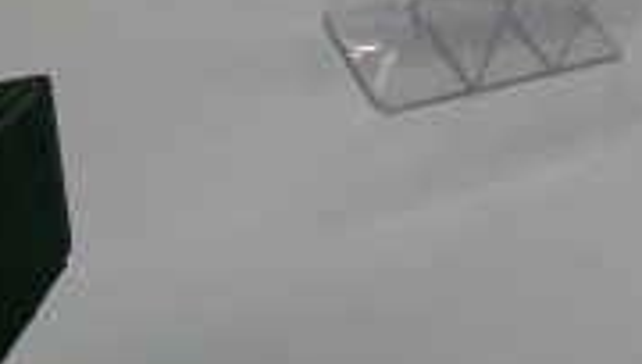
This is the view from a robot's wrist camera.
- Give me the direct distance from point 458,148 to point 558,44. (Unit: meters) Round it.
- About 0.06 m.
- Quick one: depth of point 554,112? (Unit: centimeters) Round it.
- About 31 cm from the camera.
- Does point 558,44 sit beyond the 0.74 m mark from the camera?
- no
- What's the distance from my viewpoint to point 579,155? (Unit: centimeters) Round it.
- It's 29 cm away.
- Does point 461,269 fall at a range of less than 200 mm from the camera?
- no
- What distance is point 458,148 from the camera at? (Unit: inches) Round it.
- Estimated at 11 in.
